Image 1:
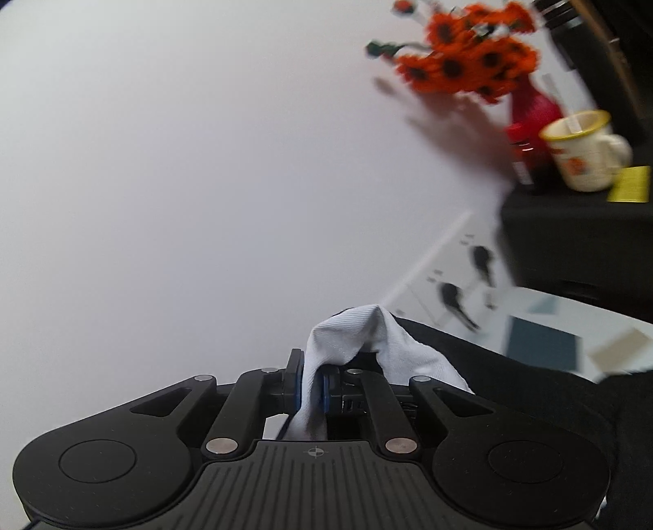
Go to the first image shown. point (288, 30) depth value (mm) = 310
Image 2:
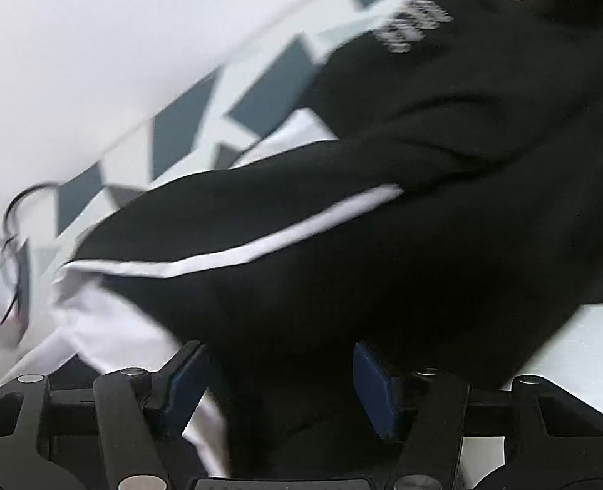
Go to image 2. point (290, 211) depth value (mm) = 218
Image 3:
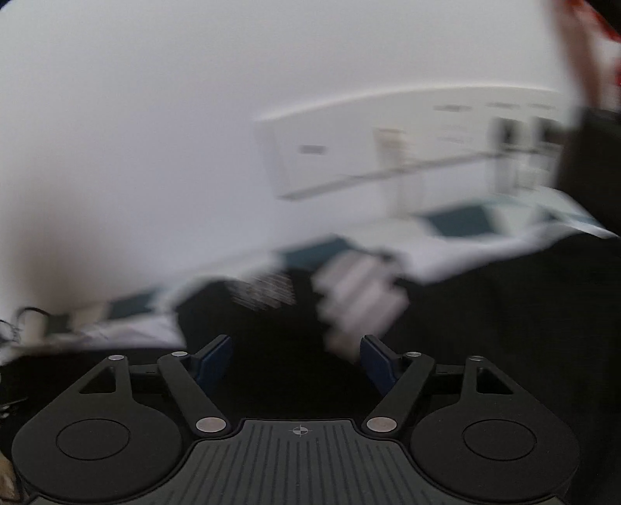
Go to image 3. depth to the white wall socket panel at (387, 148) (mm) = 275
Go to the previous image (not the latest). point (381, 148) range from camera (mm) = 211
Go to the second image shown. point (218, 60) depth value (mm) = 495
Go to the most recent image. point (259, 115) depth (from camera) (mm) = 243
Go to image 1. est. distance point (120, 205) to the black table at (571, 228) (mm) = 555
